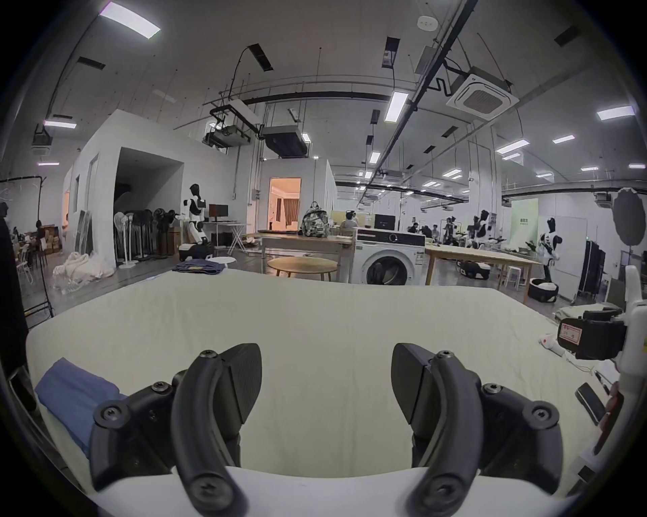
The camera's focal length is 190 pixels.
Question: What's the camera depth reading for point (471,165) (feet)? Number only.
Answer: 16.4

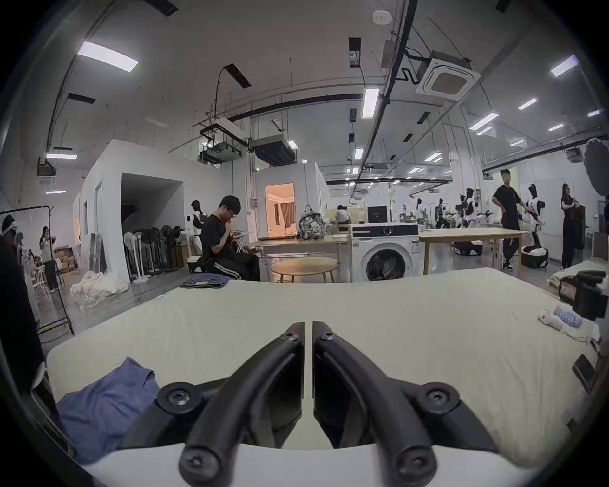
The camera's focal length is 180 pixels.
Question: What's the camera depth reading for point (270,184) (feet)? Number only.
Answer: 21.5

